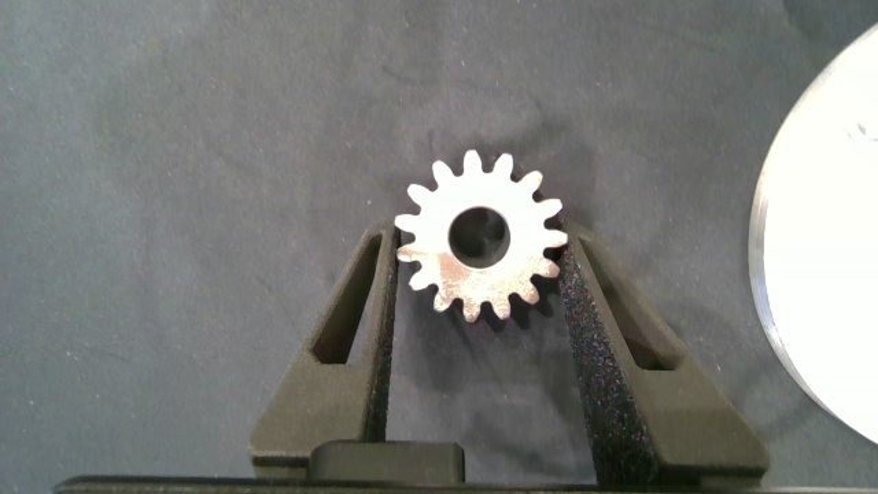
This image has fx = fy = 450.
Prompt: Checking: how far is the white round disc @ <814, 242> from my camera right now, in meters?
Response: Around 0.122 metres.

